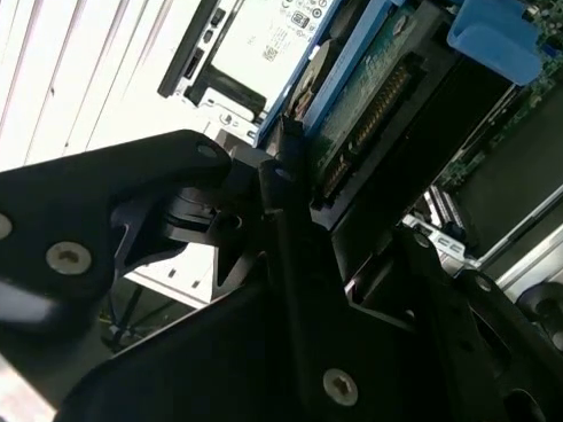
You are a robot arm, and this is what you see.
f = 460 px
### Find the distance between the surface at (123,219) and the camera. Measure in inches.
About 3.7 inches from the camera.

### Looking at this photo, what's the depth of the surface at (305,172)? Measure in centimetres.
Estimated at 12.9 centimetres.

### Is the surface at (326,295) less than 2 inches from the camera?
nope

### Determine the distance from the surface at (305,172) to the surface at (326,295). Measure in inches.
They're about 2.1 inches apart.

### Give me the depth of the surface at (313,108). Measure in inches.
I'd say 6.2 inches.

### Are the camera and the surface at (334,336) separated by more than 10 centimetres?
nope

